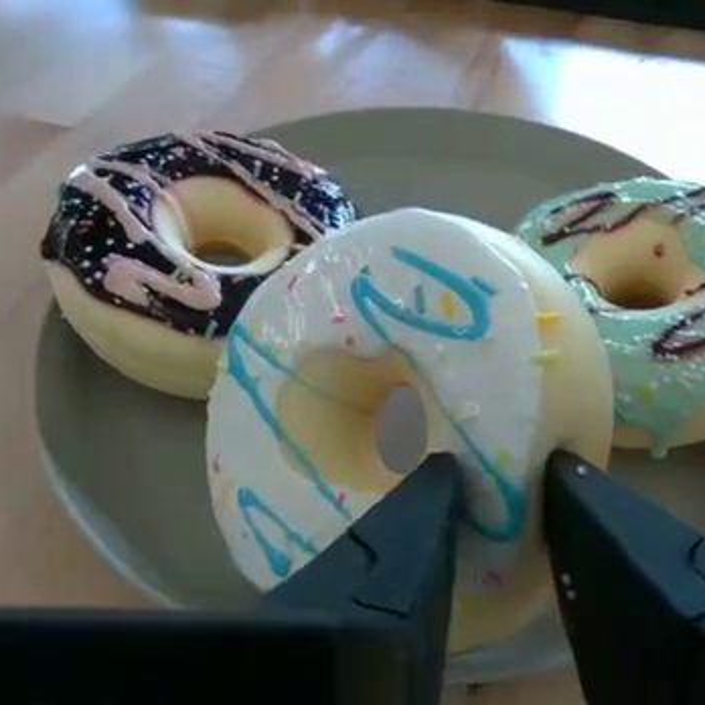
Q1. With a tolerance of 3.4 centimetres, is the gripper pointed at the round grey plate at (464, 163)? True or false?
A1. false

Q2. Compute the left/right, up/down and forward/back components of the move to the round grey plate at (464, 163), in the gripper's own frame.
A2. 0.5 centimetres to the right; 4.4 centimetres up; 16.4 centimetres forward

